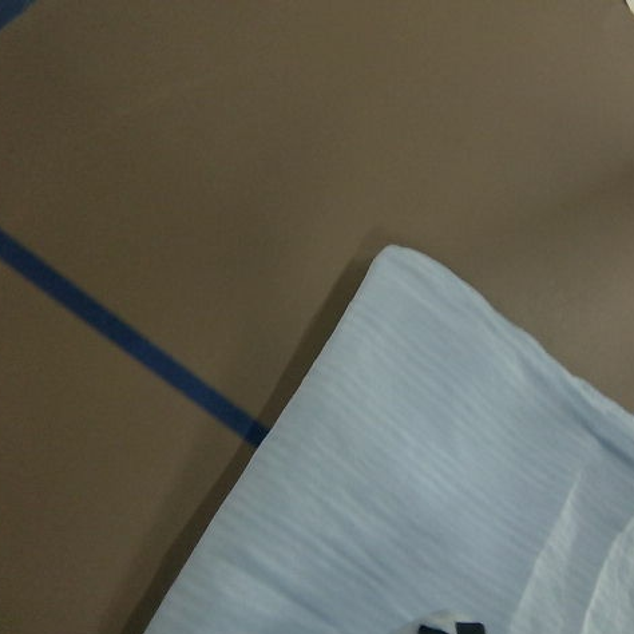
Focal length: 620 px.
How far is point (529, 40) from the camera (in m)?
0.41
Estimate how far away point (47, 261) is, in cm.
26.8
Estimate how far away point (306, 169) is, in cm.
32.8
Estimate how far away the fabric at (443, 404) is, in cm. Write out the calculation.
Physical size ≈ 17.6 cm
Opposite edges: (443, 607), (444, 267)
Size in pixels = sqrt((444 - 443)^2 + (607 - 267)^2) = 340 px
Depth = focal length * physical size / size in pixels = 620 * 17.6 / 340 = 32.1 cm
